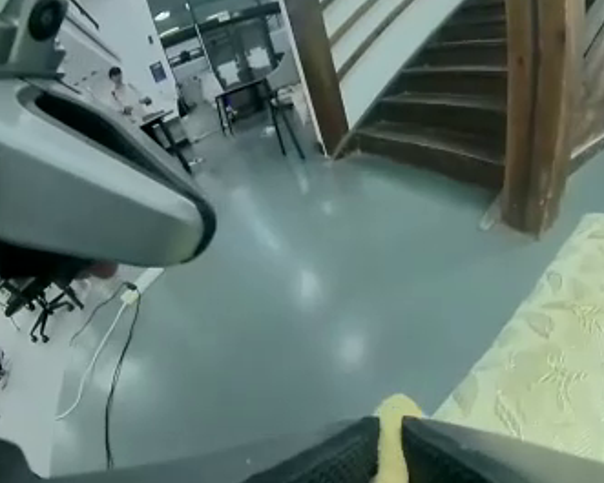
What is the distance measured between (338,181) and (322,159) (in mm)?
478

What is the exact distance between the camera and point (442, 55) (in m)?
1.529

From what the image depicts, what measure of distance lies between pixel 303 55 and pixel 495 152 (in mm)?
1295

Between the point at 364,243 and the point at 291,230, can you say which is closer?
the point at 364,243

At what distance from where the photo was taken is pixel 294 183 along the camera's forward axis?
5.783 feet

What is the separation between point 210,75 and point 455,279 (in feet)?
23.166

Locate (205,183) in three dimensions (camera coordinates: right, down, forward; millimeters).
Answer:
(-912, -548, 2684)

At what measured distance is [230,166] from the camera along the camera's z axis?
9.162ft

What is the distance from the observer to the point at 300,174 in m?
1.870

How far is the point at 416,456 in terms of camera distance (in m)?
0.073

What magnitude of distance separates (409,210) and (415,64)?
1363 millimetres

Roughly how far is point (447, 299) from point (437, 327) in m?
0.095

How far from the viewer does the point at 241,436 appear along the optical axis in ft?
1.865

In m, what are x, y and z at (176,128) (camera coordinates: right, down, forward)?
(-2.803, -2.452, 6.051)

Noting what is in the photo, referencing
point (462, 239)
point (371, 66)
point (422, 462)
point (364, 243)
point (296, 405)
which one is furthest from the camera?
point (371, 66)

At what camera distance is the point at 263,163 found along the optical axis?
2432 millimetres

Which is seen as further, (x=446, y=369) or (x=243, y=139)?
(x=243, y=139)

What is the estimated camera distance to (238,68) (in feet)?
19.967

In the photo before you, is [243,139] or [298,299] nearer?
[298,299]

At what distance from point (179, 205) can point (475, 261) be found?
824mm

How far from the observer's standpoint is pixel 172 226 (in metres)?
0.089

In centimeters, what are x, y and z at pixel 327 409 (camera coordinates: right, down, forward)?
(3.9, 36.8, 54.3)

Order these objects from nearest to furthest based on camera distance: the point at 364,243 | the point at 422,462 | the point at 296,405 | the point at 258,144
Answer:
the point at 422,462 < the point at 296,405 < the point at 364,243 < the point at 258,144
